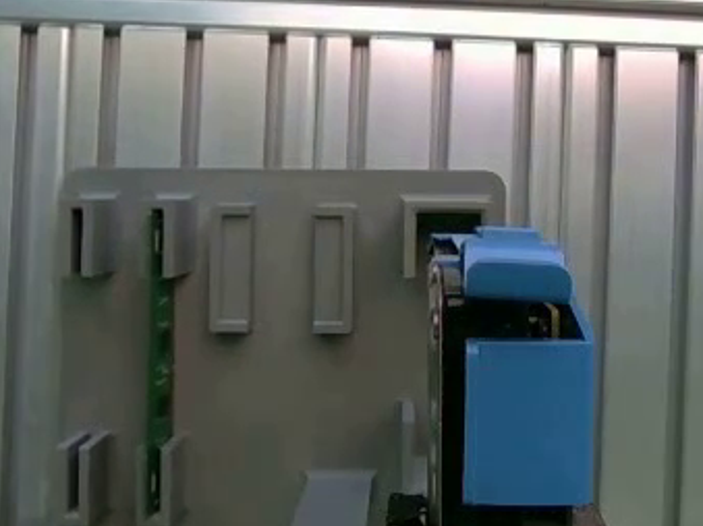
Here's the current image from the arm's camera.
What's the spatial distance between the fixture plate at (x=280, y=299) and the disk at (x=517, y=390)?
approx. 27.4 cm
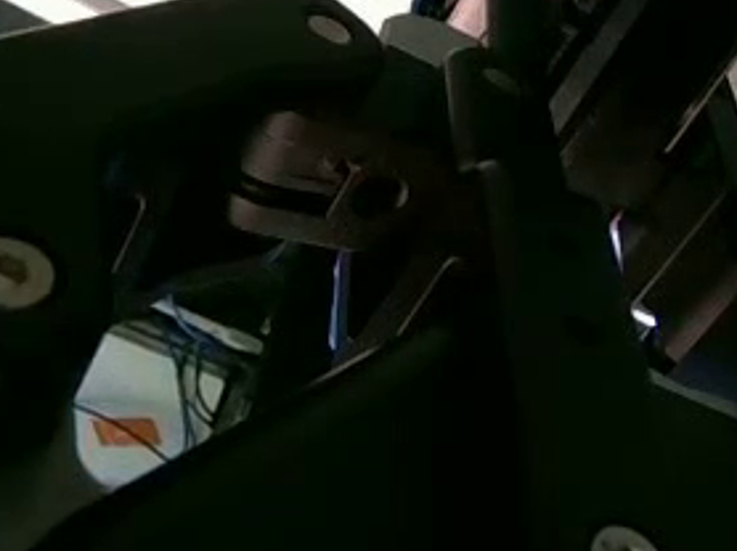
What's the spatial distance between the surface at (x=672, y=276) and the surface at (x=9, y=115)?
approx. 7.9 cm
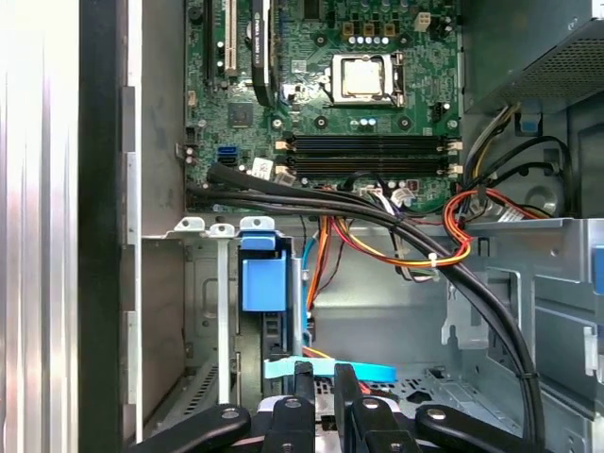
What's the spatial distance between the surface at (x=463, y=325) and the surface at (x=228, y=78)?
approx. 28.7 cm
